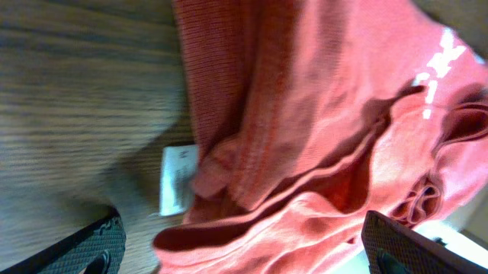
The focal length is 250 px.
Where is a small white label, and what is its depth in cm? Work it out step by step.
Position in the image: (177, 179)
Edge pixels: (160, 178), (190, 181)
Size in the image = sqrt((190 - 160)**2 + (181 - 178)**2) = 30 px
True size ~ 1.2 cm
Distance from the camera = focal length * true size / size in the image = 250 * 1.2 / 30 = 10.0 cm
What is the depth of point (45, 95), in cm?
6.6
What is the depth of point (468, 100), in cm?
23.0
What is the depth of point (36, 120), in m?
0.068
